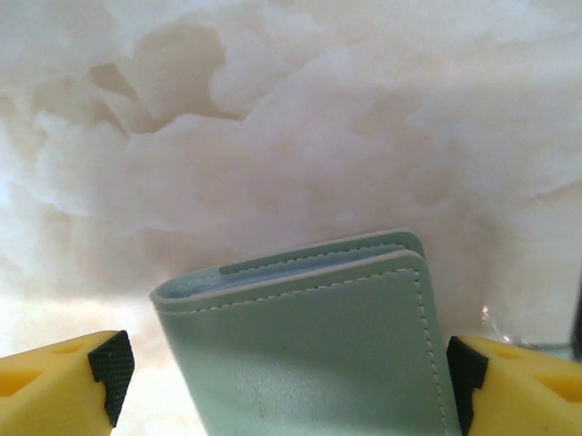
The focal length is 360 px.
Prompt: What's the range from the camera to the point at x=232, y=281 (centimeters)?
Response: around 10.4cm

Prompt: What's the range from the camera to the grey-green card holder at x=309, y=345 (centimeters)?
Response: around 8.8cm

Prompt: What's the range from the camera to the point at x=276, y=274 (centimeters)?
Response: around 10.2cm

